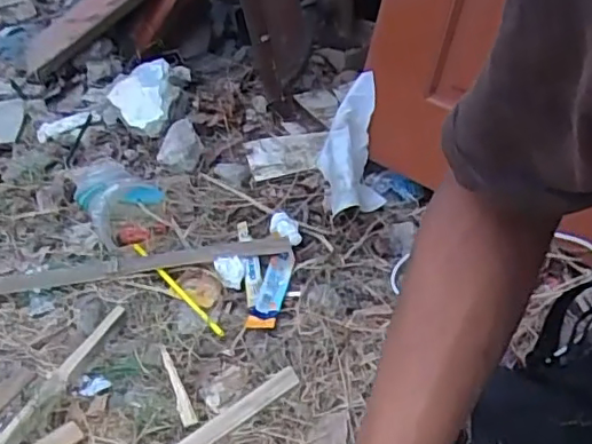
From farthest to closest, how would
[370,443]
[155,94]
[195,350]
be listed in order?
[155,94] → [195,350] → [370,443]

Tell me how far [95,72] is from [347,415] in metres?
0.785

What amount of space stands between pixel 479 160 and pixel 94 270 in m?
0.557

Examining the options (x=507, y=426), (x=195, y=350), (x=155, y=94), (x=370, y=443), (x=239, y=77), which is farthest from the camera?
(x=239, y=77)

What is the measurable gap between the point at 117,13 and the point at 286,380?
30.41 inches

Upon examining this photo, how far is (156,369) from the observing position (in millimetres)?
652

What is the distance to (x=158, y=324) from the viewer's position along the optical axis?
0.703 meters

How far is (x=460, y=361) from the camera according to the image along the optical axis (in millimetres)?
353

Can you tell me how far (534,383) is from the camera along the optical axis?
1.702 ft

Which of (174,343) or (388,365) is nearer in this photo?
(388,365)

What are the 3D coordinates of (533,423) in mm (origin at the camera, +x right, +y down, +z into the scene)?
(189, 161, 515)

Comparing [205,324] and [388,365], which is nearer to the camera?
[388,365]

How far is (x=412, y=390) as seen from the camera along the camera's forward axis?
35.4 cm

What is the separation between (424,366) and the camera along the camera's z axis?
13.95 inches

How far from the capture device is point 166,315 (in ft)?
2.336

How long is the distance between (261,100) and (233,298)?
458 mm

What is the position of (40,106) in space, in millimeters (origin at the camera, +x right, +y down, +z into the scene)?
(-425, -191, 1070)

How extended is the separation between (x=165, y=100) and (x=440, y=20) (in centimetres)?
41.9

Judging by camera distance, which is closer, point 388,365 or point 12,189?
point 388,365

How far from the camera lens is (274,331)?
0.676m

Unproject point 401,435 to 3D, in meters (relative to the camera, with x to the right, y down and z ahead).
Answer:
(0.057, 0.115, 0.348)

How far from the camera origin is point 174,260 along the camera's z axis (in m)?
0.766

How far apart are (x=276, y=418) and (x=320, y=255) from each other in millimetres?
256
